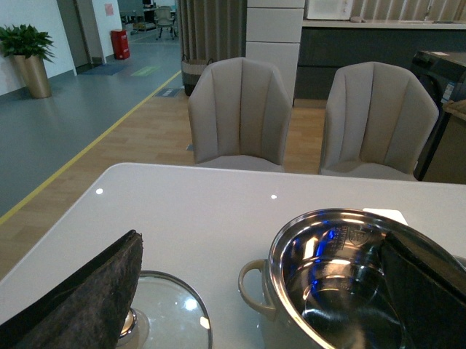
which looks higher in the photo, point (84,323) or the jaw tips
The jaw tips
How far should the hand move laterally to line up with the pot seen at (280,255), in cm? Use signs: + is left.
-5.3
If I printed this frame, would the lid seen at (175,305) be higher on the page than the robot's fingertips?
No
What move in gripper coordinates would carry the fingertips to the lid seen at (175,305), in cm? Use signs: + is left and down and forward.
+9.9, +33.5, +22.2
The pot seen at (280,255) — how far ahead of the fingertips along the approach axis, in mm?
195
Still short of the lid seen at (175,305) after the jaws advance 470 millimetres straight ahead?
No
